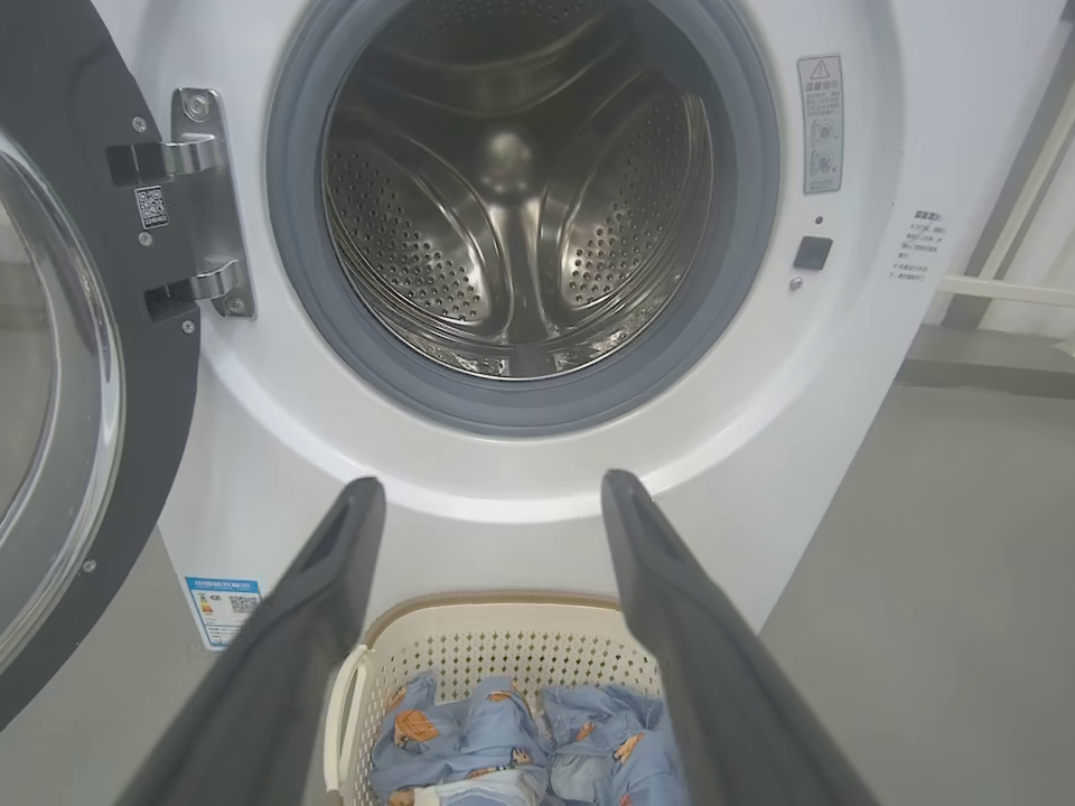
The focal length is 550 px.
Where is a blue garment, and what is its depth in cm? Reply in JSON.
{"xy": [460, 740], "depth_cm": 41.7}
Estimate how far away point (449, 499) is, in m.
0.47
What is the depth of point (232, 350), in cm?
39.1
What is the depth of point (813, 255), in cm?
37.5
